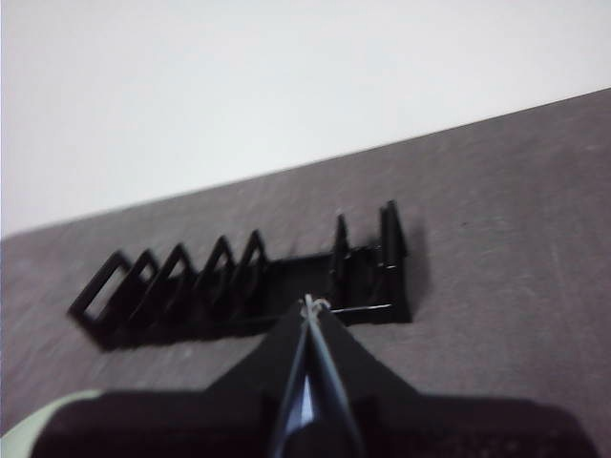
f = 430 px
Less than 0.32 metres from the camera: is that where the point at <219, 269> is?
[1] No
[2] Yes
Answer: 1
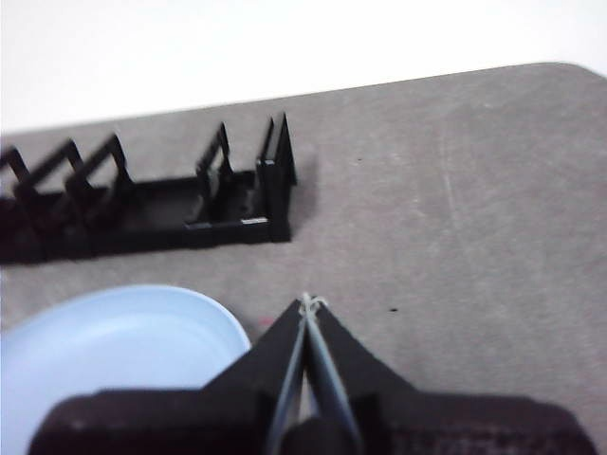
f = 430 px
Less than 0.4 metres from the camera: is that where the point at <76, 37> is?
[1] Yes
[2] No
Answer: 2
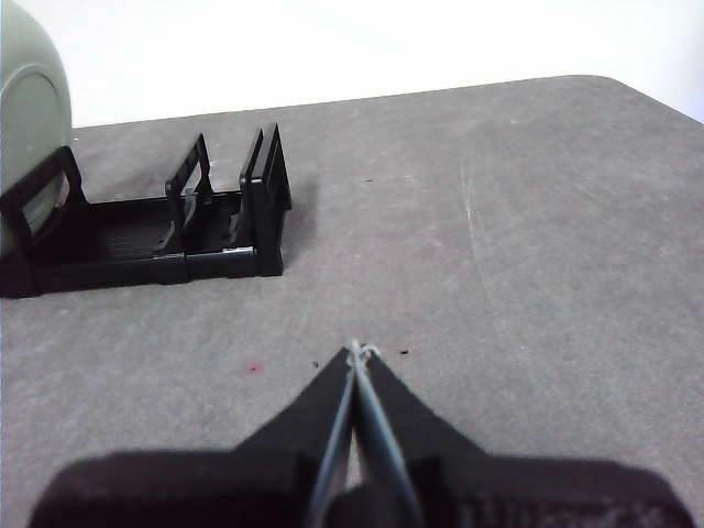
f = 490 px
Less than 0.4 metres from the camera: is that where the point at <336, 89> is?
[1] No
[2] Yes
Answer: 1
